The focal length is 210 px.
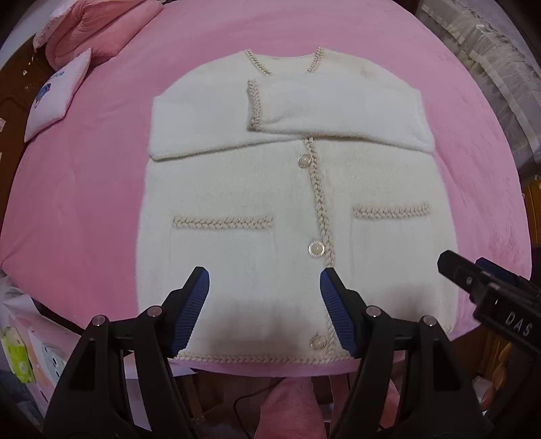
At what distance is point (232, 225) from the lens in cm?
32.1

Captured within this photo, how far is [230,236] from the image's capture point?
1.046 feet
